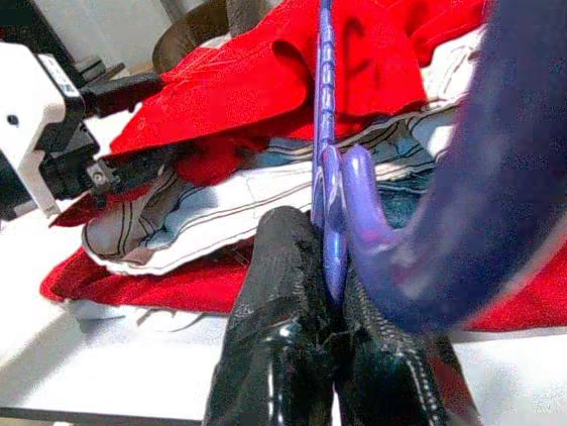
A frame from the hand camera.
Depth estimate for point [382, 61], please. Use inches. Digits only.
8.4
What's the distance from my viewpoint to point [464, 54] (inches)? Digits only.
8.6
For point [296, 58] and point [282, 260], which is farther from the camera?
point [296, 58]
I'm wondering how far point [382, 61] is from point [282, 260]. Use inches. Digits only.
7.1
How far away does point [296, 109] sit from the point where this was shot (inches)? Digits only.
9.9
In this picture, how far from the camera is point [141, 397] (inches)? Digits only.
10.1
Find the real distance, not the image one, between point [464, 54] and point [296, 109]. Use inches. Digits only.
4.0
